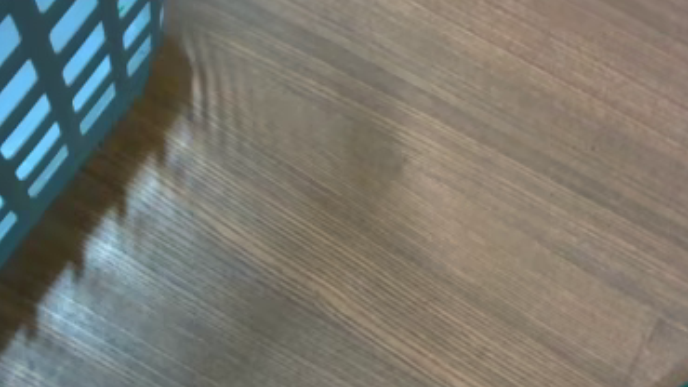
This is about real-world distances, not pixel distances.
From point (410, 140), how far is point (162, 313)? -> Somewhere around 167mm.
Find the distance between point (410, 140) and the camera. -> 352mm.
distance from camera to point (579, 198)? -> Somewhere near 356mm.
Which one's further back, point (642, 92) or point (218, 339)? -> The more distant is point (642, 92).
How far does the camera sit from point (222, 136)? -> Close to 334mm.
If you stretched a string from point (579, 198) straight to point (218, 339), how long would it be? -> I get 219mm.
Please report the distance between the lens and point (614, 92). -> It's 390mm away.
